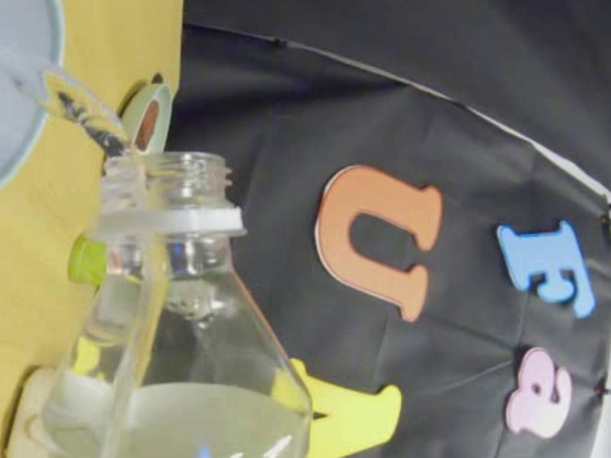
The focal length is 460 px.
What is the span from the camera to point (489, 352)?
0.938m

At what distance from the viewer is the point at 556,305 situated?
1.061 metres

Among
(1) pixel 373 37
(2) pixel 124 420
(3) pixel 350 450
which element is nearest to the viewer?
(2) pixel 124 420

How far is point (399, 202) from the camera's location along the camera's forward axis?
951 mm

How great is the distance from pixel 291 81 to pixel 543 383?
98.1cm

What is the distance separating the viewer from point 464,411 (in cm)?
87.2

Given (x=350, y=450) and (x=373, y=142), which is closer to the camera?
(x=350, y=450)

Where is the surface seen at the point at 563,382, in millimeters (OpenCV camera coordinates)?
(711, 383, 1006)

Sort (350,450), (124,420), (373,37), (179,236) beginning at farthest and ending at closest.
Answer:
(373,37) → (350,450) → (179,236) → (124,420)

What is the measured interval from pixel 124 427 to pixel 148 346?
0.062ft

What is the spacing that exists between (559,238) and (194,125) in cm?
97.4

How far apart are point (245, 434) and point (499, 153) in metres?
1.204

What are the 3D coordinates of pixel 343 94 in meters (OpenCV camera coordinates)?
(0.099, -0.348, 0.978)

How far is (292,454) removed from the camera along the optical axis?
84 millimetres

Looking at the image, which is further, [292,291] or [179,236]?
[292,291]

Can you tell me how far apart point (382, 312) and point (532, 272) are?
1.569 feet

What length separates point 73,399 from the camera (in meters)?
0.077

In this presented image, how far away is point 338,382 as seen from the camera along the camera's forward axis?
791 mm

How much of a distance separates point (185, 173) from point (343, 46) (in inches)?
39.97

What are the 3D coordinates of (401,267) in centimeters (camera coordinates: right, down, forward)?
(19.5, 7.9, 90.9)

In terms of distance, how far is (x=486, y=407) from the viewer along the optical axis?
2.941 ft

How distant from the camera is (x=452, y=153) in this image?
105.0 cm
